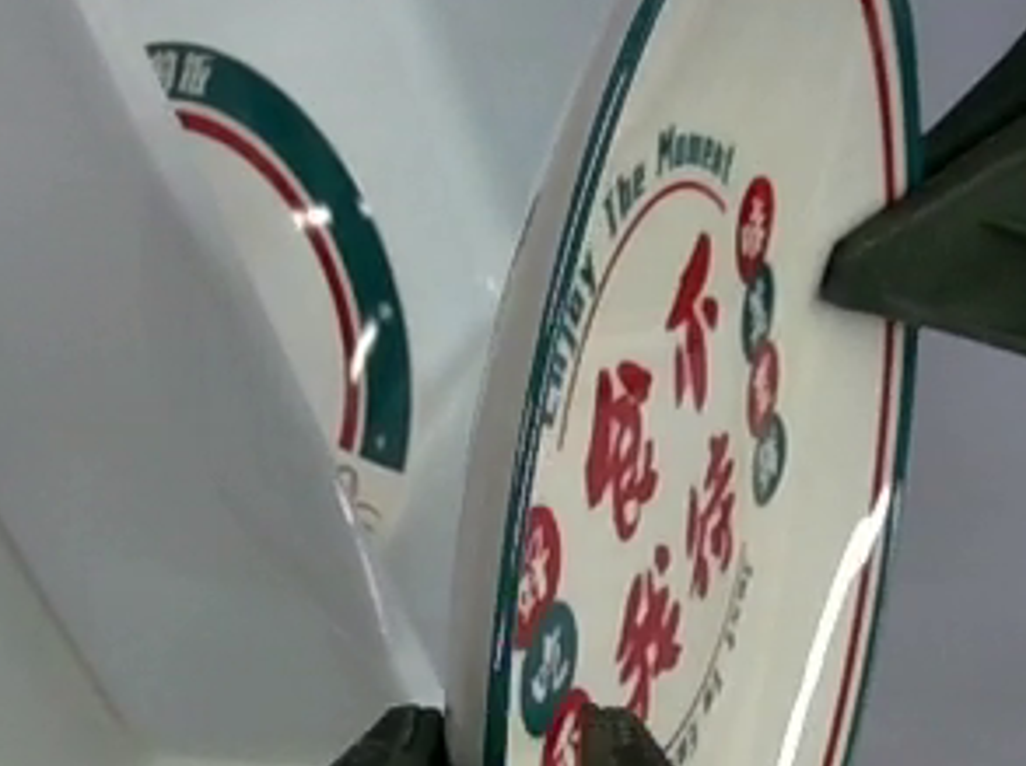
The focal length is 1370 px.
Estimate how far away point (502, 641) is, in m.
0.14
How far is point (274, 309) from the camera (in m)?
0.54
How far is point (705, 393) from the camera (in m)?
0.23
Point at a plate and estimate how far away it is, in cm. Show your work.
Location: (299, 222)
Edge pixels: (222, 53), (405, 458)
Span in the image = √((405 - 222)² + (458 - 53)²) = 444 px
Real span ≈ 17.3 cm
Distance from the camera = focal length · real span / span in the image = 1370 · 17.3 / 444 = 53.4 cm
